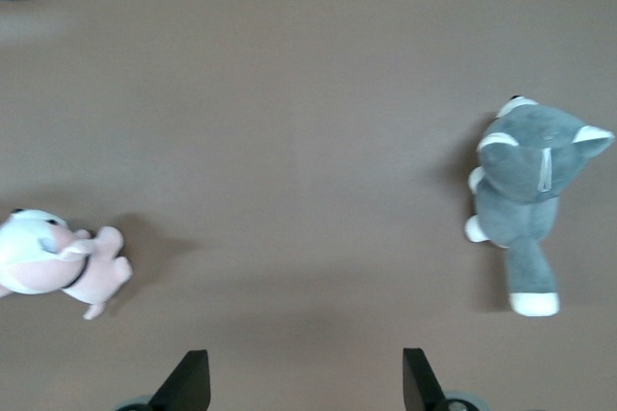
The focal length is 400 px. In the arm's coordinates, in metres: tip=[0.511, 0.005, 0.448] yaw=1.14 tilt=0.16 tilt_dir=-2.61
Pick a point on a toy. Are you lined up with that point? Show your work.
Toy: at (534, 149)
Where the gripper would land: (362, 247)
Error right in the image ~ 0.199 m
Error up in the image ~ 0.123 m
Image right, in the arm's axes = (cos(yaw), sin(yaw)) = (cos(1.14), sin(1.14)) = (0.418, 0.909)
Image up, in the arm's axes = (-sin(yaw), cos(yaw)) = (-0.909, 0.418)
Move = error right * image right + error up * image up = 0.199 * (0.418, 0.909) + 0.123 * (-0.909, 0.418) = (-0.029, 0.232) m
Goal = tip + move = (0.511, 0.005) + (-0.029, 0.232) = (0.482, 0.237) m
Length of the move = sqrt((-0.029)**2 + 0.232**2) = 0.234 m
Lined up (within 0.02 m)? 0.234 >= 0.02, so no
